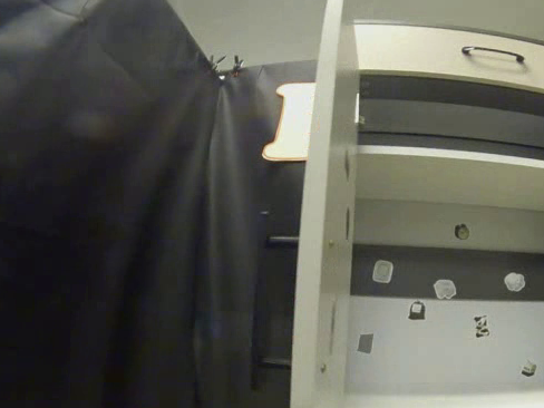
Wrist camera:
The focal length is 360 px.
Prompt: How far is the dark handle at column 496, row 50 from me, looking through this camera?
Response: That's 47.0 centimeters.

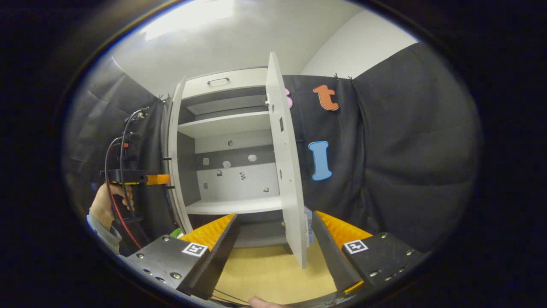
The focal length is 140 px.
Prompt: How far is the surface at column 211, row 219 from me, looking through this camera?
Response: That's 65.8 centimeters.

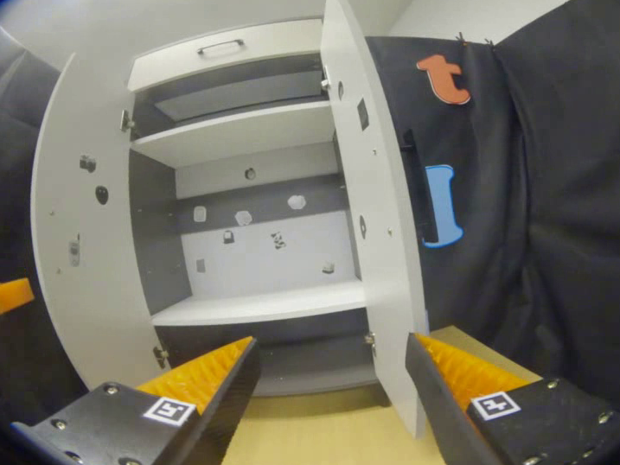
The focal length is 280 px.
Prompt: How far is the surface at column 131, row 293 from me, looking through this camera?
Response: That's 48.6 centimeters.

